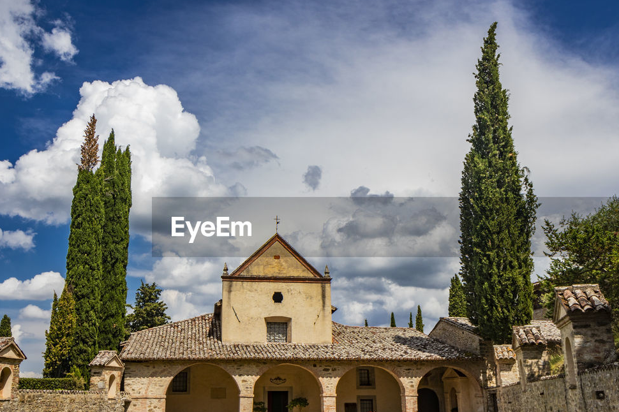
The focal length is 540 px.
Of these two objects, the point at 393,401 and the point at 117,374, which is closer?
the point at 117,374

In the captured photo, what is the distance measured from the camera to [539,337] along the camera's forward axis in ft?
54.5

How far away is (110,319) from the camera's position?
96.8 feet

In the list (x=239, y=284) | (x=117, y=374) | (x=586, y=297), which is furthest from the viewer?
(x=239, y=284)

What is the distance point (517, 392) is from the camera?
1807 centimetres

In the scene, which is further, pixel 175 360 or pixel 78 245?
pixel 78 245

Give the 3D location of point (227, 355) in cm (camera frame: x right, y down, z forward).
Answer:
(-369, 673, 2396)

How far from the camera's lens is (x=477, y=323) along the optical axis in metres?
25.0

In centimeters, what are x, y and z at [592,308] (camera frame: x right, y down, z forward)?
(559, 204, 1108)

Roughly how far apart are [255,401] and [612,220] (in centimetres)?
2137

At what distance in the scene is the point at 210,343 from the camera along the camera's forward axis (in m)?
25.6

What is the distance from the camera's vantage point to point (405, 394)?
25.1 metres

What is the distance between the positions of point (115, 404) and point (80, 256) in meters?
9.45

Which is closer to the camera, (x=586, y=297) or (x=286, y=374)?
(x=586, y=297)

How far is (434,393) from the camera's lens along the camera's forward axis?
29630 mm

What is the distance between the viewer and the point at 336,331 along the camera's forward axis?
2944cm

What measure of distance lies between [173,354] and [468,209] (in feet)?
51.0

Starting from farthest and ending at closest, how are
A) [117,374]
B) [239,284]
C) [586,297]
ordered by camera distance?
1. [239,284]
2. [117,374]
3. [586,297]

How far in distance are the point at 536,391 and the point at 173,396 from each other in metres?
17.6

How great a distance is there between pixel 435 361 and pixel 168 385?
12270 mm

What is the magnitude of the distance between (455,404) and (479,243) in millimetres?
8992

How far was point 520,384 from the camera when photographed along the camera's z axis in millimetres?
17628

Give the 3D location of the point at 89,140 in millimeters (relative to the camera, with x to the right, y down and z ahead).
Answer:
(-14504, -4303, 35101)
